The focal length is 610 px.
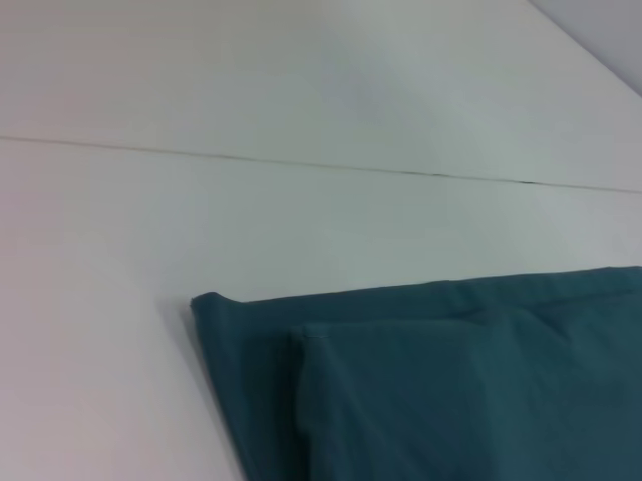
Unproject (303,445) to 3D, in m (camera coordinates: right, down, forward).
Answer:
(-0.004, 0.081, 0.246)

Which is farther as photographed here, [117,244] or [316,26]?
[316,26]

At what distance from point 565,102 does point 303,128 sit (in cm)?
44.9

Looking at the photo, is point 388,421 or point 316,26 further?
point 316,26

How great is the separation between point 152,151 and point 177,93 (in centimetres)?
7.4

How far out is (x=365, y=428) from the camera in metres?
0.25

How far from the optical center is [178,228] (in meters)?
0.32

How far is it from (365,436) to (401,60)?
47.4cm

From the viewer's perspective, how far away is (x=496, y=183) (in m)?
0.51

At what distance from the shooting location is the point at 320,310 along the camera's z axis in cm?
31.6

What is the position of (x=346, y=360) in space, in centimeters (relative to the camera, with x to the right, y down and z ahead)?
(1.4, 5.2, 27.2)

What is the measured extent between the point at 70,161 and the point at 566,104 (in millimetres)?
621

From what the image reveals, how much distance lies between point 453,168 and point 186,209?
0.25 metres

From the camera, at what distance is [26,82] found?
36.2cm

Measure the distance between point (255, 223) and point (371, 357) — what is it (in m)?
0.11

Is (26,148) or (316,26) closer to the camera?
(26,148)

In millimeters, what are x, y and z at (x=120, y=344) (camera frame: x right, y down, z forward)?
(-81, 42, 256)

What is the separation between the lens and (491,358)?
1.044 ft

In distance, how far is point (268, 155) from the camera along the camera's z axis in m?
0.40

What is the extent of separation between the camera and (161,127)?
0.38m

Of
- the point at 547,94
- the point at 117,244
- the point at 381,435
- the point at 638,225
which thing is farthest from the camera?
the point at 547,94

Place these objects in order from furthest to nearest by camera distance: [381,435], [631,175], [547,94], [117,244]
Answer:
[547,94]
[631,175]
[117,244]
[381,435]

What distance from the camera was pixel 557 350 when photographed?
361 mm
